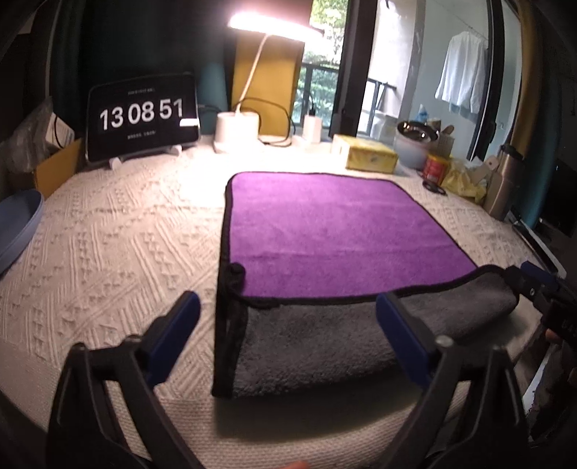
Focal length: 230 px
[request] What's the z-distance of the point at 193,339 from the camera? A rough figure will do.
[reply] It's about 13 centimetres away.
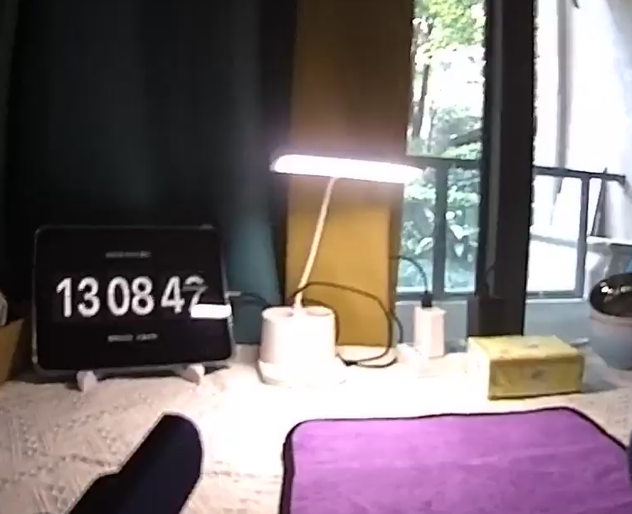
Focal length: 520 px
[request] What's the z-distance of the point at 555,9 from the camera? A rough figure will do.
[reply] It's about 243 centimetres away.
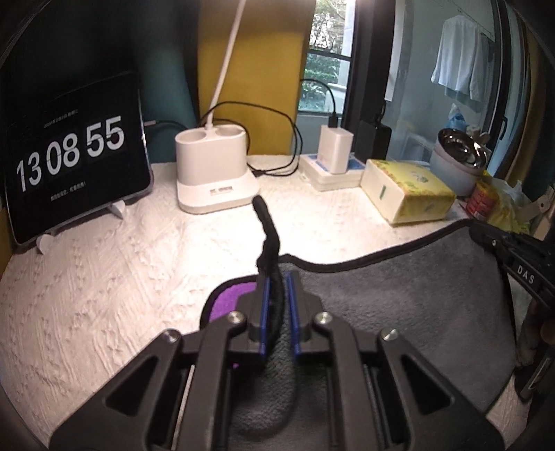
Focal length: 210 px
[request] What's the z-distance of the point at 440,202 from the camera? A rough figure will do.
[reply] It's about 22 centimetres away.
